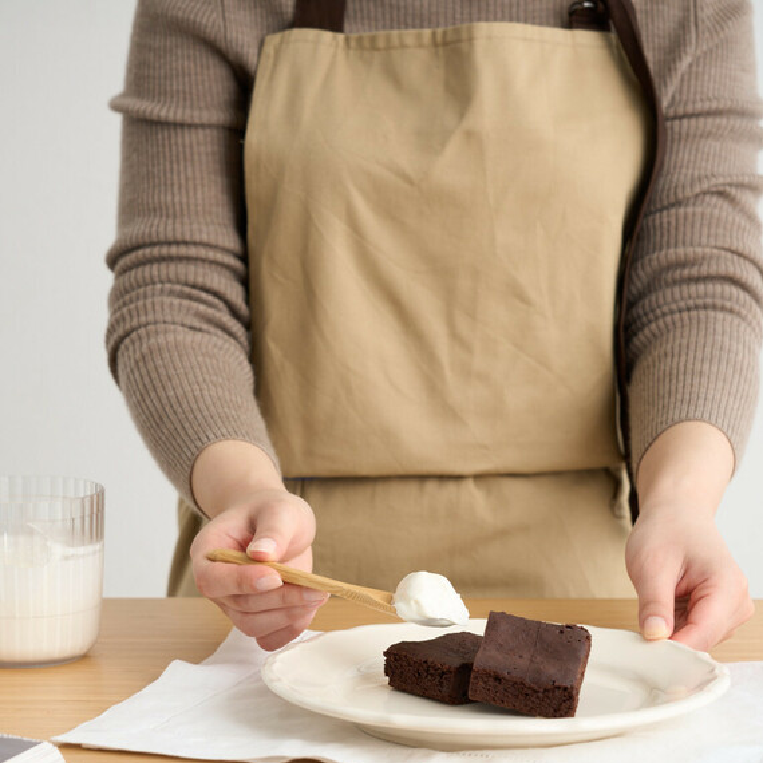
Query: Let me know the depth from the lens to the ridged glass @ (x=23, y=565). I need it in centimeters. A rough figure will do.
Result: It's about 105 centimeters away.
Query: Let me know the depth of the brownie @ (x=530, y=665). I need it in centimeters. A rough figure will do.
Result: It's about 93 centimeters away.
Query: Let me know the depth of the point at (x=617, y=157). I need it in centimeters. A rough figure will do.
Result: It's about 135 centimeters away.
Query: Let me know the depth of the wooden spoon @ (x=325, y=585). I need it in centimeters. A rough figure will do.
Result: It's about 100 centimeters away.
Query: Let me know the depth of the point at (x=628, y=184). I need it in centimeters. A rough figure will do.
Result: It's about 135 centimeters away.
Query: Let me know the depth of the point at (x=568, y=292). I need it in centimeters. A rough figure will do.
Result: It's about 136 centimeters away.
